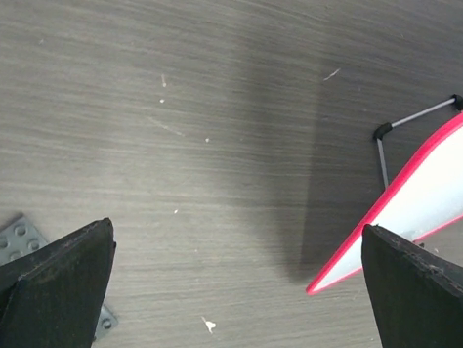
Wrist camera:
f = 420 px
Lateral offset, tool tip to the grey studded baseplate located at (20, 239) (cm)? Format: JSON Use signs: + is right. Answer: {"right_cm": -17.4}
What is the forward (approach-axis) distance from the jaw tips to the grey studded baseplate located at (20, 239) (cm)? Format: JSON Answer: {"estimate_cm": 9.4}
